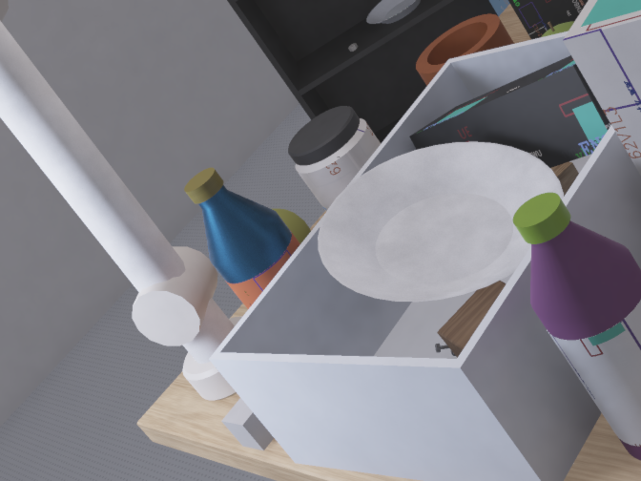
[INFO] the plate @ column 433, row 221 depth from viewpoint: 940mm
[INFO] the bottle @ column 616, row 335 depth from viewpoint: 694mm
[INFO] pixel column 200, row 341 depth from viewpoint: 1100mm
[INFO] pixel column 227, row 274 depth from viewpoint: 985mm
